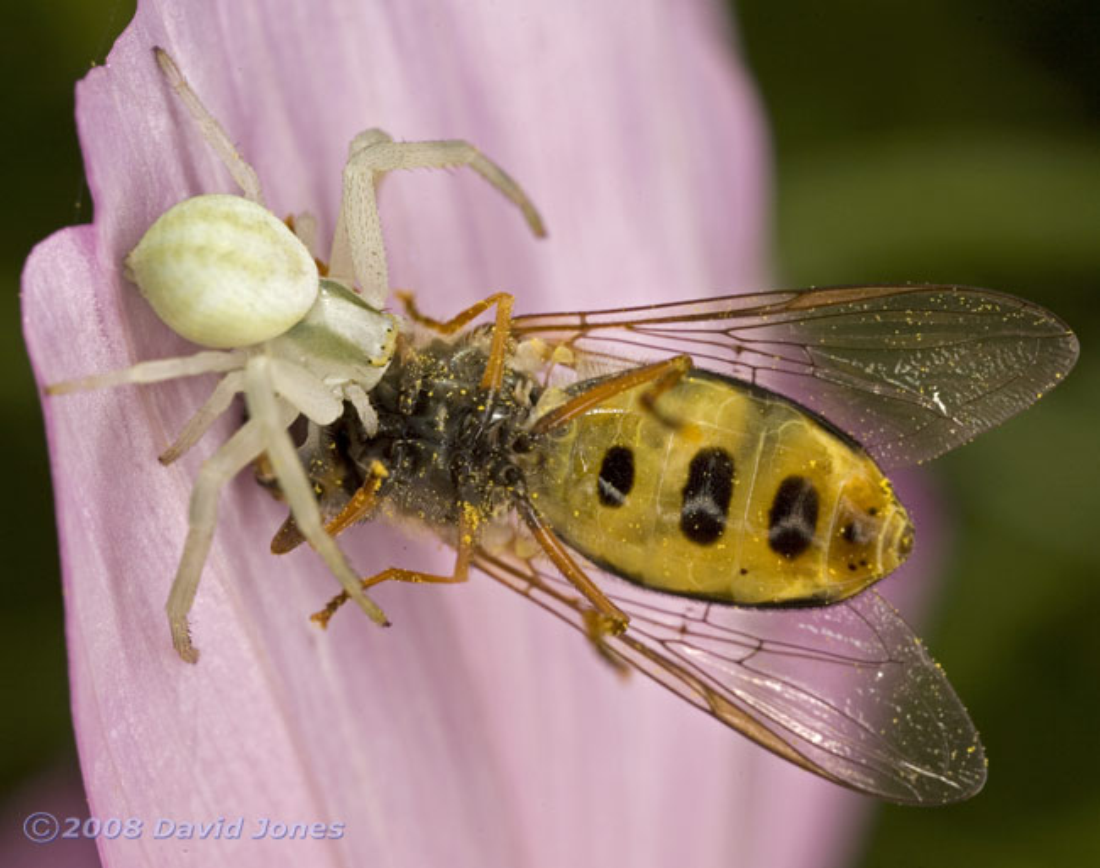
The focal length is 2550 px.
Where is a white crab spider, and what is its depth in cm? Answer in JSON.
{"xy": [271, 324], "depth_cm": 4.6}
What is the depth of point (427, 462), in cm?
4.9
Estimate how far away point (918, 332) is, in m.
0.050
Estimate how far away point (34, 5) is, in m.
0.059
